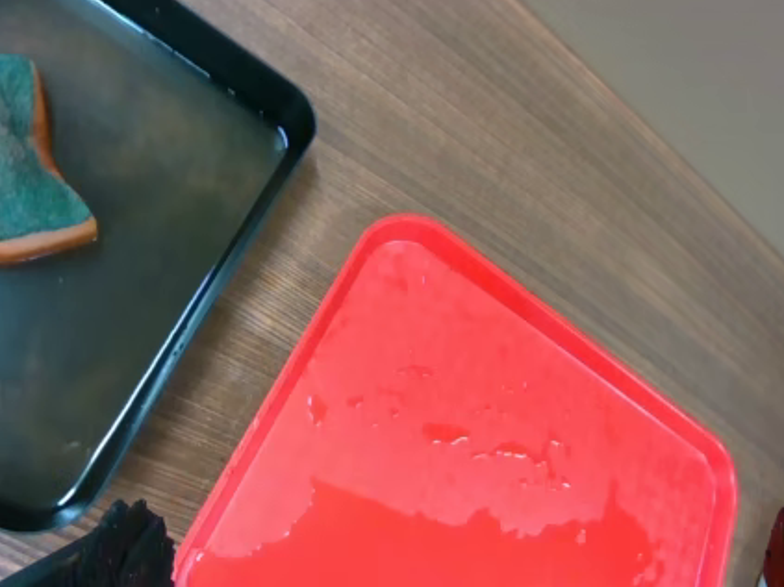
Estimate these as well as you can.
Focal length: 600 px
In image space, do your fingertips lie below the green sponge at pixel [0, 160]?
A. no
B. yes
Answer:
B
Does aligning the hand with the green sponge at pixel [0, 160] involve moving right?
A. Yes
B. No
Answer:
B
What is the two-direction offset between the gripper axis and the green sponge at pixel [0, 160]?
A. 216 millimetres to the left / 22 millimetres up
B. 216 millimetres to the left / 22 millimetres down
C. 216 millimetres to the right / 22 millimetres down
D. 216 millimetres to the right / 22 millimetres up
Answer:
A
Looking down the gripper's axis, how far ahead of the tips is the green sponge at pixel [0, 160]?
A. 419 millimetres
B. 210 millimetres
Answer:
B
